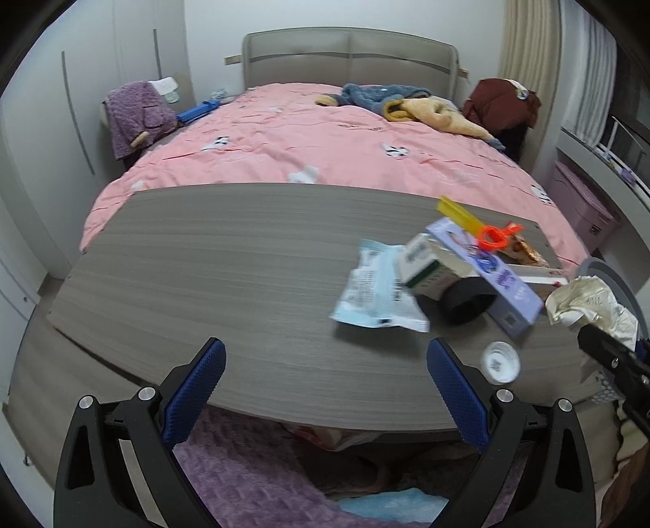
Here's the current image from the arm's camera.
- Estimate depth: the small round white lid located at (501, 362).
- Around 17.8 centimeters.
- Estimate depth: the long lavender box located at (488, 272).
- Around 20.9 centimeters.
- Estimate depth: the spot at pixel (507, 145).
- Around 113.9 centimeters.
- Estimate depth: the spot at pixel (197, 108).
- Around 135.8 centimeters.
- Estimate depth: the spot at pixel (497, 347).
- Around 19.0 centimeters.
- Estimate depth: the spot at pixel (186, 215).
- Around 31.4 centimeters.
